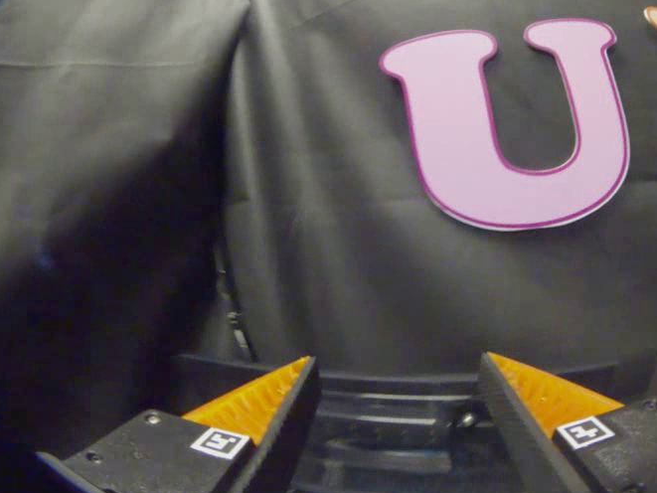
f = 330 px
Give me the range from the camera to the black cloth wall located at (314, 251). A rough figure will do. Tell me briefly.
=> Somewhere near 42 cm.
Tell me the distance from the camera to the spot at pixel (338, 212). A rough figure will do. Tell me briefly.
=> 41 cm or so.
Find the depth of the spot at pixel (179, 193). A rough figure will do. Tell me briefly.
=> Roughly 37 cm from the viewpoint.
Camera distance of the spot at pixel (379, 145)? A rough figure will do. Answer in a sentence.
=> It's roughly 38 cm from the lens.
Find the distance between the spot at pixel (483, 292) and the camera. A rough figure will do. Answer in a sentence.
=> It's 35 cm away.
What distance is the spot at pixel (139, 133) from the camera at? A rough figure will do. Tell me briefly.
=> Looks like 31 cm.
What distance separates the spot at pixel (191, 252) from the camera? A rough figure will do. Answer in a sentence.
=> I'd estimate 39 cm.
What is the distance between the camera and the spot at pixel (519, 321)? A rough figure will do. Tell me briefly.
=> Roughly 34 cm.
